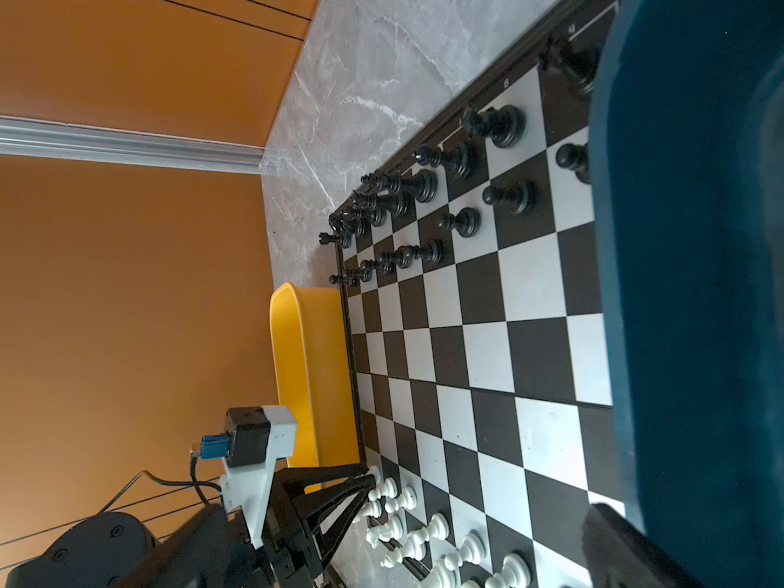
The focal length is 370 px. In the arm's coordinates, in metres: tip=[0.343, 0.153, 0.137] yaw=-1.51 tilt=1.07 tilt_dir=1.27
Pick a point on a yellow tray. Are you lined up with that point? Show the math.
Yellow tray: pixel (306, 318)
Going straight down, the gripper lands at: (620, 427)
Offset right in the picture ≈ -0.296 m
Offset up in the picture ≈ 0.003 m
Picture right, in the arm's axes = (cos(yaw), sin(yaw)) = (cos(-1.51), sin(-1.51)) = (0.061, -0.998)
Picture up, in the arm's axes = (-sin(yaw), cos(yaw)) = (0.998, 0.061)
Move = offset right × picture right + offset up × picture up = -0.296 × (0.061, -0.998) + 0.003 × (0.998, 0.061) = (-0.015, 0.296) m
Goal = tip + move = (0.343, 0.153) + (-0.015, 0.296) = (0.328, 0.449) m
Length of the move = √((-0.015)² + 0.296²) = 0.296 m
Lined up (within 0.02 m)? 0.296 ≥ 0.02, so no
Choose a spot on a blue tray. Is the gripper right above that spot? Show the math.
Blue tray: pixel (764, 113)
Going straight down, the gripper lands at: (620, 427)
Offset right in the picture ≈ 0.028 m
Offset up in the picture ≈ 0.104 m
Picture right, in the arm's axes = (cos(yaw), sin(yaw)) = (cos(-1.51), sin(-1.51)) = (0.061, -0.998)
Picture up, in the arm's axes = (-sin(yaw), cos(yaw)) = (0.998, 0.061)
Move = offset right × picture right + offset up × picture up = 0.028 × (0.061, -0.998) + 0.104 × (0.998, 0.061) = (0.105, -0.022) m
Goal = tip + move = (0.343, 0.153) + (0.105, -0.022) = (0.448, 0.131) m
Length of the move = √(0.105² + (-0.022)²) = 0.107 m
Lined up (within 0.02 m)? 0.107 ≥ 0.02, so no
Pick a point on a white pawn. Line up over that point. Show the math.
White pawn: pixel (515, 575)
Going straight down, the gripper lands at: (620, 427)
Offset right in the picture ≈ -0.044 m
Offset up in the picture ≈ -0.094 m
Picture right, in the arm's axes = (cos(yaw), sin(yaw)) = (cos(-1.51), sin(-1.51)) = (0.061, -0.998)
Picture up, in the arm's axes = (-sin(yaw), cos(yaw)) = (0.998, 0.061)
Move = offset right × picture right + offset up × picture up = -0.044 × (0.061, -0.998) + (-0.094) × (0.998, 0.061) = (-0.096, 0.038) m
Goal = tip + move = (0.343, 0.153) + (-0.096, 0.038) = (0.247, 0.191) m
Length of the move = √((-0.096)² + 0.038²) = 0.103 m
Lined up already (within 0.02 m)? 0.103 ≥ 0.02, so no
